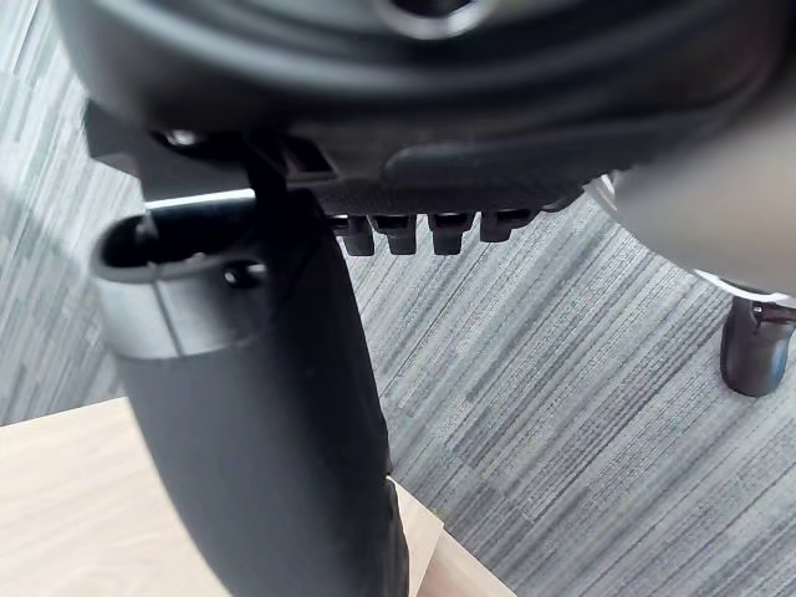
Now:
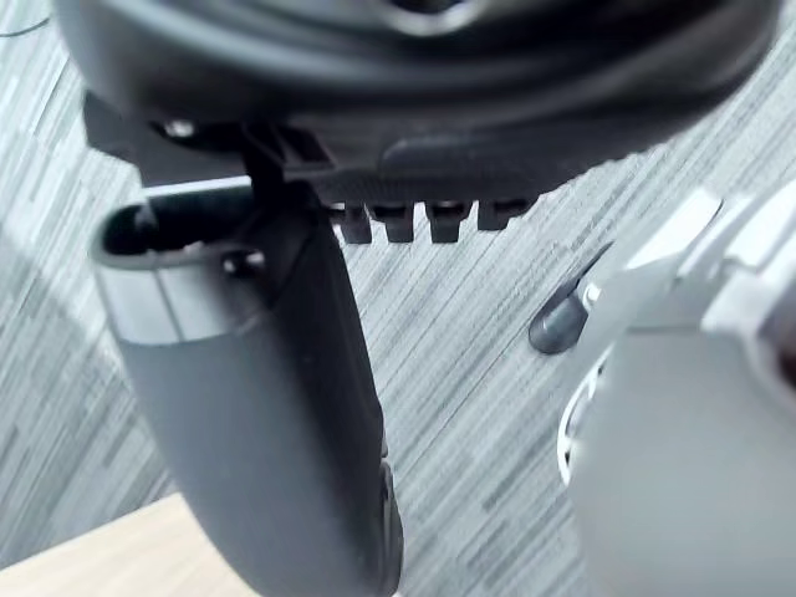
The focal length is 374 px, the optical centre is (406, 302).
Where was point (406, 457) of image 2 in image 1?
[394, 358]
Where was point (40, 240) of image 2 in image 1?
[28, 180]
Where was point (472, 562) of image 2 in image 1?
[458, 449]
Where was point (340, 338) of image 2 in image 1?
on the gripper
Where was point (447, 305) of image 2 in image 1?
hidden
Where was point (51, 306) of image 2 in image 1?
[45, 244]
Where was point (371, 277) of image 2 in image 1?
hidden
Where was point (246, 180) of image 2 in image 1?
moved
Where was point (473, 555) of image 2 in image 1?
[459, 443]
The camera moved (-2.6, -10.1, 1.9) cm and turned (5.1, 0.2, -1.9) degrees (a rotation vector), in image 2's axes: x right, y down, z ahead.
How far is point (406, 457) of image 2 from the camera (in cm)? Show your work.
Match in image 1: (394, 358)
Lens distortion: small
With the camera's turn undone = (394, 358) rotated by (-5.1, -0.2, 1.9) degrees = (390, 392)
Parallax in y = 392 − 457 = -65 px
Pixels from centre = 392 − 302 = 90 px
Depth = (focal length × move down − pixels from centre × move ahead) ÷ parallax = (374 × (-10.1) − 90 × 1.9) ÷ (-65) = (-3777.4 − 171) ÷ (-65) = -3948.4 ÷ (-65) = 60.7 cm
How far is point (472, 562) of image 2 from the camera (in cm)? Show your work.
Match in image 1: (458, 449)
Lens distortion: small
With the camera's turn undone = (458, 449) rotated by (-5.1, -0.2, 1.9) degrees = (453, 491)
Parallax in y = 491 − 562 = -71 px
Pixels from centre = 491 − 302 = 189 px
Depth = (focal length × move down − pixels from centre × move ahead) ÷ parallax = (374 × (-10.1) − 189 × 1.9) ÷ (-71) = (-3777.4 − 359.1) ÷ (-71) = -4136.5 ÷ (-71) = 58.3 cm
